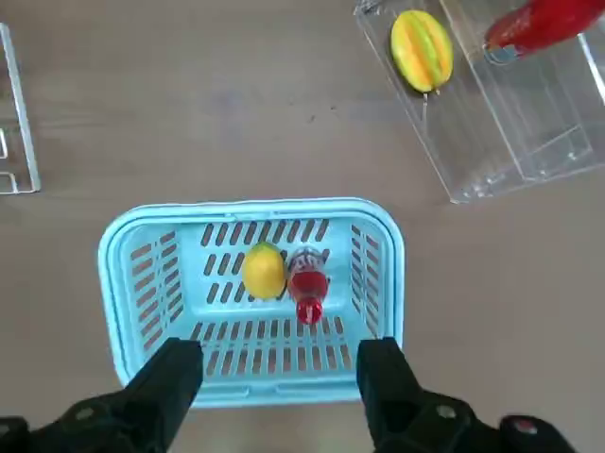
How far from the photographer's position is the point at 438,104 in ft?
1.740

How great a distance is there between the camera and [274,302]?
1.906 feet

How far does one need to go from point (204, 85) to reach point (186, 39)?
65mm

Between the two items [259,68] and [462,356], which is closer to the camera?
[259,68]

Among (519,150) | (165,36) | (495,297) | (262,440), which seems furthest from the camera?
(262,440)

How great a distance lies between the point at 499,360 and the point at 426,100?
0.450m

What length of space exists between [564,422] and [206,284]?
2.213 feet

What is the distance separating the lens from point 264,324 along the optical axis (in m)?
0.561

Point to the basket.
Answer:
[250,293]

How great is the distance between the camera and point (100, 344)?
1.937 ft

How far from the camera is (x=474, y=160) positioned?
549 millimetres

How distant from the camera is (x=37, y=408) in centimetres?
60.9

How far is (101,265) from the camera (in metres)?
0.377

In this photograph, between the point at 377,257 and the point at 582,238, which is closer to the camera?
the point at 377,257

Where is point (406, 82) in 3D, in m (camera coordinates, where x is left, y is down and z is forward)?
(-0.146, -0.213, 0.522)

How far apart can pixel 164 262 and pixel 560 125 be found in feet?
1.997

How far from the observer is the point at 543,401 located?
638mm

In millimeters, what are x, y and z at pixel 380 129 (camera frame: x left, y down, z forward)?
(-110, -148, 535)
